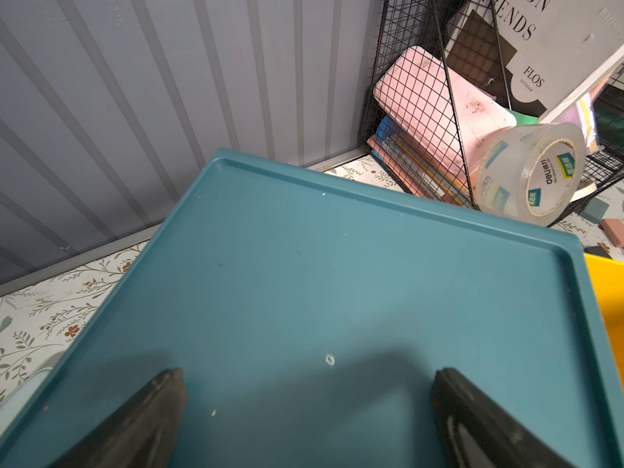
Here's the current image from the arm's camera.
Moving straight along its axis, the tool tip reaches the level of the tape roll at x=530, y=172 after 20.7 centimetres.
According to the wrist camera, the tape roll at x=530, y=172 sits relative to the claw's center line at 1.7 centimetres up.
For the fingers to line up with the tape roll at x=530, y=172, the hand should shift 23.5 centimetres right.
